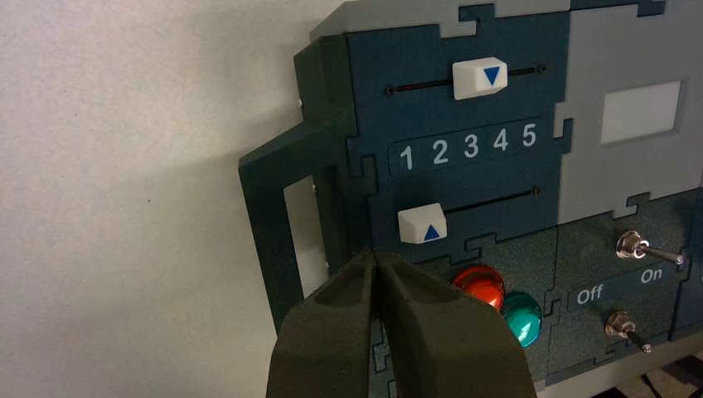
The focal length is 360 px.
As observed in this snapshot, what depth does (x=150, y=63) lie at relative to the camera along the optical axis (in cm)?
18.8

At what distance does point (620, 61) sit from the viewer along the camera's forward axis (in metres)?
0.166

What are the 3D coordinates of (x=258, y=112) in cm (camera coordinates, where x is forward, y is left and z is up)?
(20.9, 5.4, 5.2)

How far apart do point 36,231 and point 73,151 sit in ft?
0.165

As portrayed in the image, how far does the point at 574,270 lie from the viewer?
0.195m

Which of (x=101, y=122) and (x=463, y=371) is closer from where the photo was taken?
(x=463, y=371)

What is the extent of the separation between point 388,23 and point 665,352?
476mm

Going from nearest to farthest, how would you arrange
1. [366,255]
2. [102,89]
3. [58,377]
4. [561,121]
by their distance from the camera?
[366,255], [561,121], [102,89], [58,377]

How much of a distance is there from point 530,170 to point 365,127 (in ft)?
0.278

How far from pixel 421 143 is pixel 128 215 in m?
0.171

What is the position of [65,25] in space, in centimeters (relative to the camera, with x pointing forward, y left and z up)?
(17.4, 14.0, 8.7)

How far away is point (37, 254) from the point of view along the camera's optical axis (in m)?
0.199

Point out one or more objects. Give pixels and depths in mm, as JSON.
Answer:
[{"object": "top slider", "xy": [480, 79], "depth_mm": 131}, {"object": "green button", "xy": [522, 318], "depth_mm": 182}, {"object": "bottom slider", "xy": [422, 223], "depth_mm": 144}, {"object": "red button", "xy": [480, 286], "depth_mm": 170}]

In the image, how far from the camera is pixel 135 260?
0.214 m

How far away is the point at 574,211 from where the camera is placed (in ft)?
0.601

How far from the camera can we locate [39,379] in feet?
0.721

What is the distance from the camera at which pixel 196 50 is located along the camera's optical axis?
193 millimetres

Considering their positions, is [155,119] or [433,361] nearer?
[433,361]
